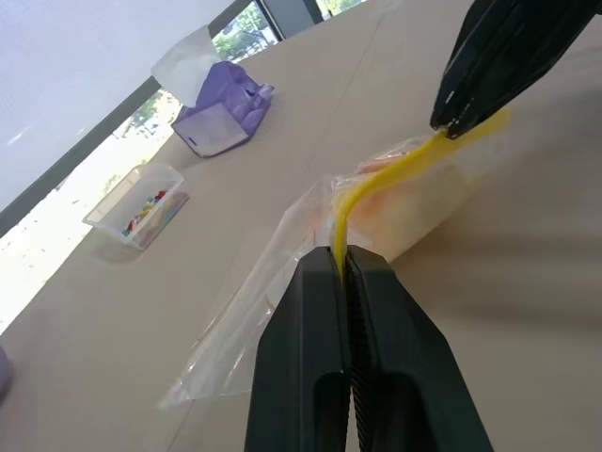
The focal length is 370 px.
Camera-to-pixel 127,203 range, in inches? 16.7 inches.
What's the camera's distance to pixel 168,31, in inches? 32.5 inches.
Answer this for the image: pixel 202,106 closer to the camera than pixel 173,16? Answer yes or no. Yes.
How far is it from pixel 127,203 over to pixel 173,16, in inches? 24.5 inches.
